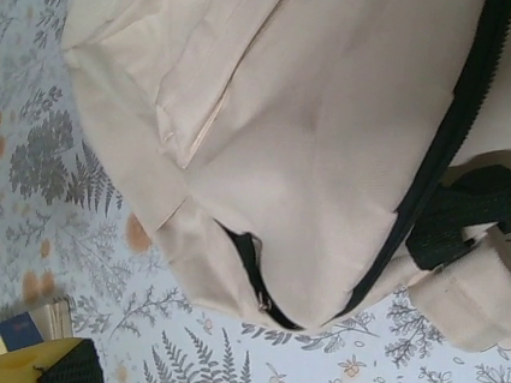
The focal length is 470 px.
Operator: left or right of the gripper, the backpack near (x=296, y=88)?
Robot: Going by the photo, left.
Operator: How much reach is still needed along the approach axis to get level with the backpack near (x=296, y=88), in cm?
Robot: About 18.2 cm, forward only.
